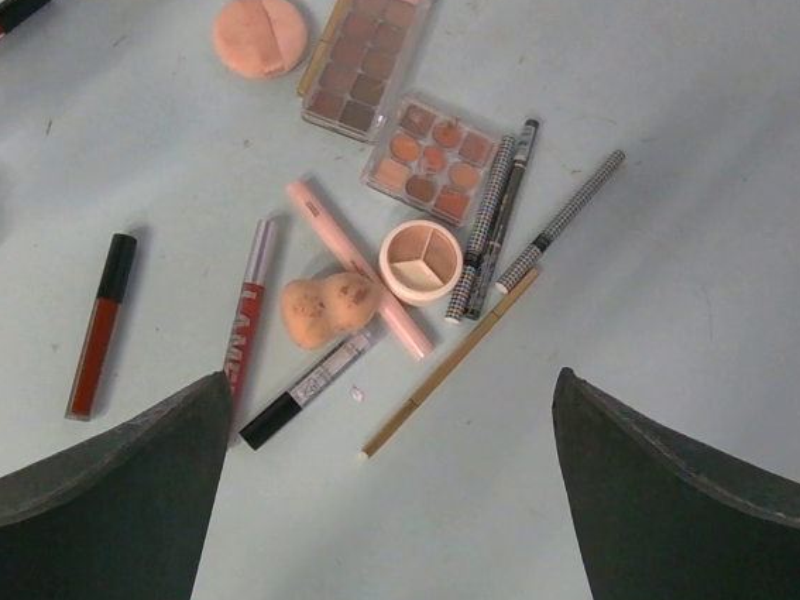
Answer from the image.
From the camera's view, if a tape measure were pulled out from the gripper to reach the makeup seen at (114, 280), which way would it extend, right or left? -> Left.
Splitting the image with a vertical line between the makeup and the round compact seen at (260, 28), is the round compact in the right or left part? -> Right.
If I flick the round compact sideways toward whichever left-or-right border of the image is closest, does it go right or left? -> Left.
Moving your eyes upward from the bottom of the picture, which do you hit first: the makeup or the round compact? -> The makeup.
